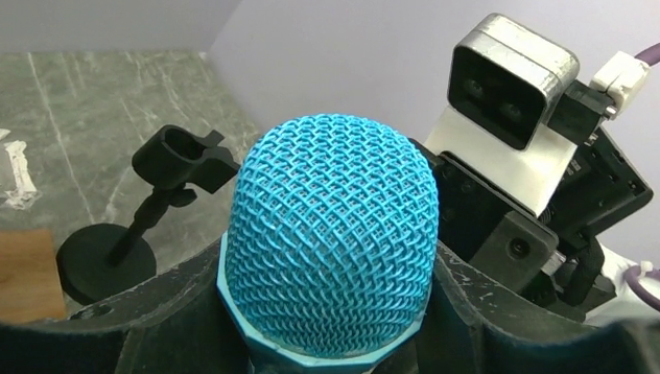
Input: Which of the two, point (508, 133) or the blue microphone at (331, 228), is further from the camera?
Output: point (508, 133)
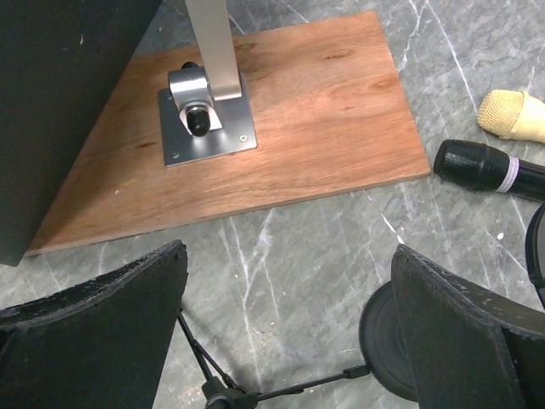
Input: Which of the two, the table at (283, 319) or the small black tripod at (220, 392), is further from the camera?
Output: the table
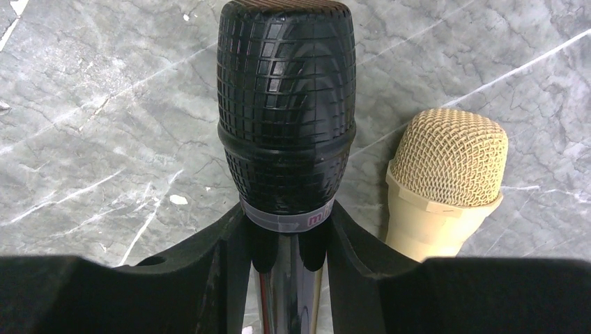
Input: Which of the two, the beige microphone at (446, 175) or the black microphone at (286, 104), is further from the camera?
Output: the beige microphone
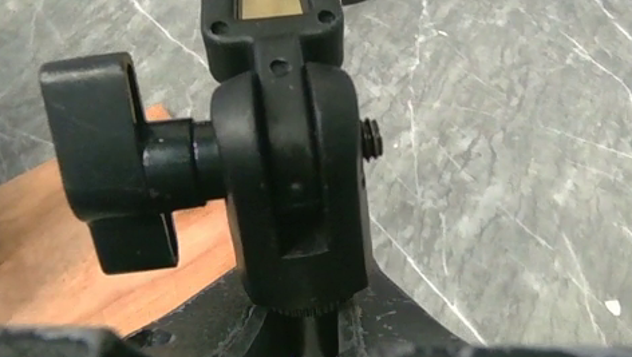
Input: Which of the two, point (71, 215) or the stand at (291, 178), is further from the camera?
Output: point (71, 215)
